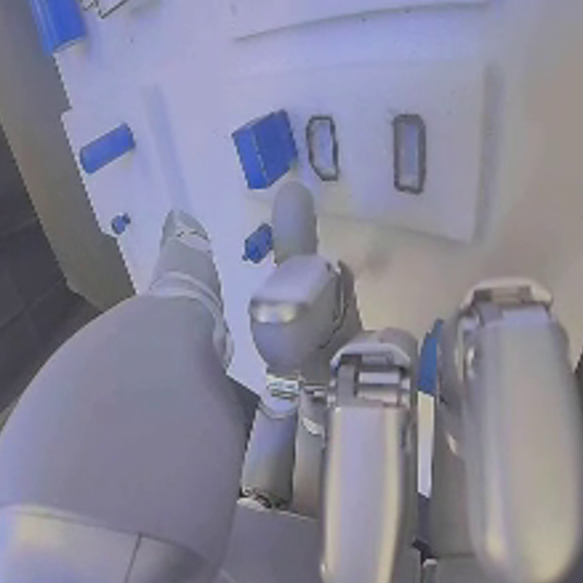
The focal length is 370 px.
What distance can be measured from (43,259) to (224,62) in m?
1.205

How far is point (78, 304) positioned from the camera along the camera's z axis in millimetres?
1212

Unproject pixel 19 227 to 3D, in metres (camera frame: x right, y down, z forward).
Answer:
(-0.867, -0.174, 0.934)

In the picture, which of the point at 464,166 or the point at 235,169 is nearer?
the point at 464,166

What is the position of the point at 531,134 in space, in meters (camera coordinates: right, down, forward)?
(0.080, -0.041, 0.103)

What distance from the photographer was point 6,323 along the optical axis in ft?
3.114

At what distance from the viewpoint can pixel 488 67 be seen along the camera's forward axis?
0.332ft

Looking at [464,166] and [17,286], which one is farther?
[17,286]

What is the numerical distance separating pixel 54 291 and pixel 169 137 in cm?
119.2

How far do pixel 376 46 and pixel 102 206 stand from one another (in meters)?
0.272

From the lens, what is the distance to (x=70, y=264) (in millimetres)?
537

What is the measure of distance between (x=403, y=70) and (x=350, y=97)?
2.3 cm

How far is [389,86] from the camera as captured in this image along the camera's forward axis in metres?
0.119

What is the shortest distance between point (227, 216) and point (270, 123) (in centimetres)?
8.4

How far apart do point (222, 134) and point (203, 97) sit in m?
0.019

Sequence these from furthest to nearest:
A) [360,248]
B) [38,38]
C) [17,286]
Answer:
1. [17,286]
2. [38,38]
3. [360,248]

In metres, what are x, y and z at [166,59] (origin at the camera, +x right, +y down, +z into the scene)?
(-0.068, -0.107, 0.181)

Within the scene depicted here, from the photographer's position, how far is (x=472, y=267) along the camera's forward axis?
0.139 metres

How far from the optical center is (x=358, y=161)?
0.140 metres

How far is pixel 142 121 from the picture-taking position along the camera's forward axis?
0.670ft

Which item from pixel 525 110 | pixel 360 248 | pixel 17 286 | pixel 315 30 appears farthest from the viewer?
pixel 17 286

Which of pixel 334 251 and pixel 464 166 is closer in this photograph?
pixel 464 166

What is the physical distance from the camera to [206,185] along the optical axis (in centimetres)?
21.3
